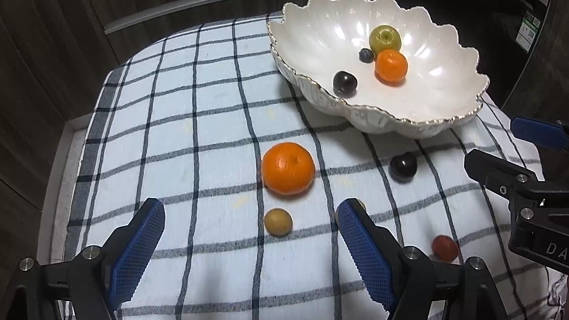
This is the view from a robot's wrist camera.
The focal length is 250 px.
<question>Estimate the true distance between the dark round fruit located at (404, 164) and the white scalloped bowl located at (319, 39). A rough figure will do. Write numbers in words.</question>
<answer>Twenty-three centimetres</answer>
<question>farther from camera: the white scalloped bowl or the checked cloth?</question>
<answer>The white scalloped bowl</answer>
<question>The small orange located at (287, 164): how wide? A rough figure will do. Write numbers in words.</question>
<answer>Five centimetres</answer>
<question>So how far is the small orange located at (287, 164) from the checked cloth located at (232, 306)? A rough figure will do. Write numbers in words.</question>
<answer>Twelve centimetres</answer>
